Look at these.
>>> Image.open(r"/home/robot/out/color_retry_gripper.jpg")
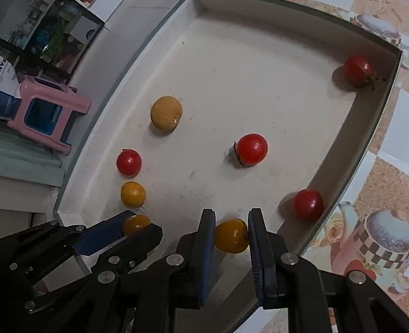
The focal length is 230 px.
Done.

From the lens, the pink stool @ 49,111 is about 117 cm away.
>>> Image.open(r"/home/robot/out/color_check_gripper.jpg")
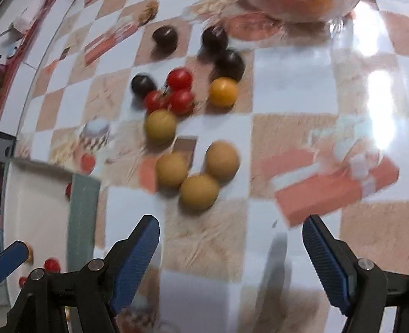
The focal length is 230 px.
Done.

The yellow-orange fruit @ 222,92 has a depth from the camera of 16 cm.
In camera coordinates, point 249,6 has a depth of 19 cm.
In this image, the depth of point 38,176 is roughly 25 cm.
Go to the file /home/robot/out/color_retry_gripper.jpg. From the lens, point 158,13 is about 113 cm away.
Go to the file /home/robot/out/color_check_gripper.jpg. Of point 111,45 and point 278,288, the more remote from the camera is point 111,45.
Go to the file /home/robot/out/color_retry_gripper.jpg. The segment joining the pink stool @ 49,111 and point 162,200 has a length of 143 cm.
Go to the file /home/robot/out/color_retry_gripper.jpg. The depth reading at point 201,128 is 18 cm.
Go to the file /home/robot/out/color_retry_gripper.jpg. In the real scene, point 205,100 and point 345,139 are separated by 12 cm, point to point.
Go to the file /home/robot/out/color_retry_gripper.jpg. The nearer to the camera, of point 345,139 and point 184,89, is point 345,139.
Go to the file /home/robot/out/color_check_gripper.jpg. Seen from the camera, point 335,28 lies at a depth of 15 cm.
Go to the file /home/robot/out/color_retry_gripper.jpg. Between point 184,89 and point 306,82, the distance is 11 cm.
